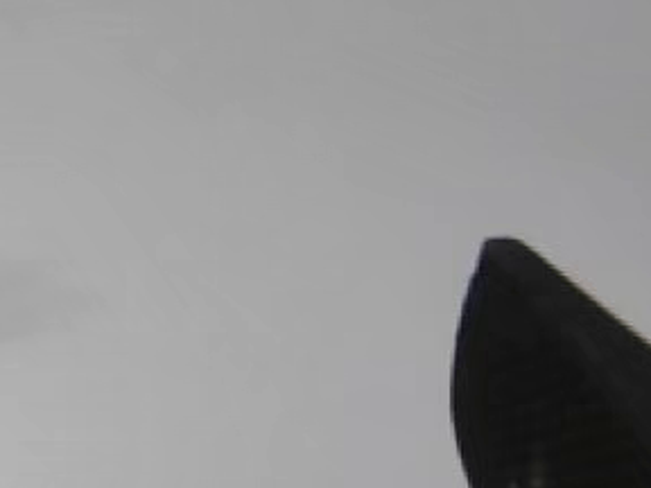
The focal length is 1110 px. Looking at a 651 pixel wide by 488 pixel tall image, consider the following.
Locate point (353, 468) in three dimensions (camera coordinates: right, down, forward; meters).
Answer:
(0.008, 0.065, 0.338)

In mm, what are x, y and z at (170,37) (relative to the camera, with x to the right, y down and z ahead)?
(-59, -79, 420)

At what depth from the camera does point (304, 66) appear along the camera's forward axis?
1.369 feet

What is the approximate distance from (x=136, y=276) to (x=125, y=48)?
3.94 inches

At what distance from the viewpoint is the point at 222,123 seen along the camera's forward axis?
400 millimetres

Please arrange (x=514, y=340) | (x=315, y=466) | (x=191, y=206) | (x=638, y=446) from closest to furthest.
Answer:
(x=638, y=446) < (x=514, y=340) < (x=315, y=466) < (x=191, y=206)

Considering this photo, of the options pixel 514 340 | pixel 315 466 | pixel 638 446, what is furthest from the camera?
pixel 315 466

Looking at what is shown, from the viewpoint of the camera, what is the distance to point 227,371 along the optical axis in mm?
350

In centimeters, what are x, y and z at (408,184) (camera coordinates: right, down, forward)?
(2.9, -2.1, 39.4)

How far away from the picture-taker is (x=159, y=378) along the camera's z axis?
34.6cm

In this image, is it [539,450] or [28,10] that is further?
[28,10]

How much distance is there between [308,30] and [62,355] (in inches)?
6.37

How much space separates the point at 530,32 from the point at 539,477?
351mm

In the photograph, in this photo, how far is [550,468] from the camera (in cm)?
10.4

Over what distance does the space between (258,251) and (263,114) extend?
59 mm

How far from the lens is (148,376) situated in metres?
0.346

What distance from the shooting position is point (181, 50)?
41.7cm

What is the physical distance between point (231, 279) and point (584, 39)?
174 mm

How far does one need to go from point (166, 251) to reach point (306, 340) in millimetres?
55

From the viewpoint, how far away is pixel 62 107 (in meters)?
0.397

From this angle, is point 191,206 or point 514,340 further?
point 191,206

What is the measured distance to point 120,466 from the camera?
0.331m
